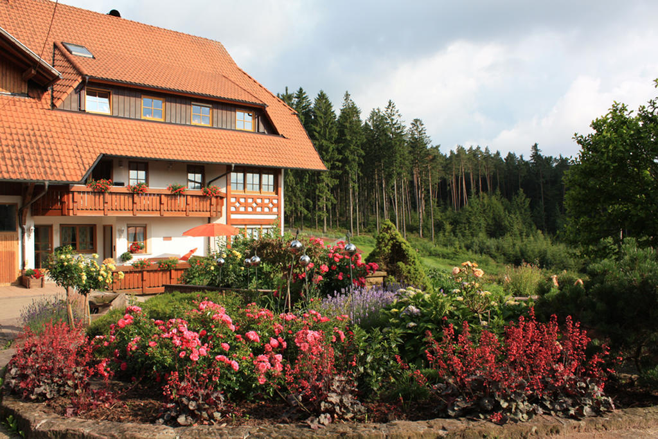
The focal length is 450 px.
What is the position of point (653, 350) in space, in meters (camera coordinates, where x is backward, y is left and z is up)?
(-4.00, -2.90, -1.17)

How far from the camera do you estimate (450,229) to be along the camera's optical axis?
173ft

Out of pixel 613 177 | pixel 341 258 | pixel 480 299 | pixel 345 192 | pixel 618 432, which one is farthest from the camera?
pixel 345 192

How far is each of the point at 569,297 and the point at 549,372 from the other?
1237 millimetres

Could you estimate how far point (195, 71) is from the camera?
21656 mm

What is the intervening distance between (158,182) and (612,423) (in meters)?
17.7

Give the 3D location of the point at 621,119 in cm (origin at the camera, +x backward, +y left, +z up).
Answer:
(-703, -461, 157)

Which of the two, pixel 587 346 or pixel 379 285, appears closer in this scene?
pixel 587 346

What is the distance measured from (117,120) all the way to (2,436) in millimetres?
16013

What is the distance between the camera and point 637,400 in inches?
157

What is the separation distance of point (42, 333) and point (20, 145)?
12.1 metres

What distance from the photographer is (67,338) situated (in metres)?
4.39

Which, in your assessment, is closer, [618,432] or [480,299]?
[618,432]

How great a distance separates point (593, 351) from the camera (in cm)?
407

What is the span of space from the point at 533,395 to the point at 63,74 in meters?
19.1

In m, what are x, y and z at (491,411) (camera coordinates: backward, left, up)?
(-3.49, -1.27, -1.50)

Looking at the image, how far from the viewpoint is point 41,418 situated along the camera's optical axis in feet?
12.1

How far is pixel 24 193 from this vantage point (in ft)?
49.4

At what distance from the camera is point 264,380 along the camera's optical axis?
379cm

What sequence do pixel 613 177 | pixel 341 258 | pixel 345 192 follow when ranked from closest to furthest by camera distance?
1. pixel 613 177
2. pixel 341 258
3. pixel 345 192

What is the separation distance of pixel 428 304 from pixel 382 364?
59.3 inches

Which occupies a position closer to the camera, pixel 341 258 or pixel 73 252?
pixel 341 258

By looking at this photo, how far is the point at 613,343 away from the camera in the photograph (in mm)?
4094
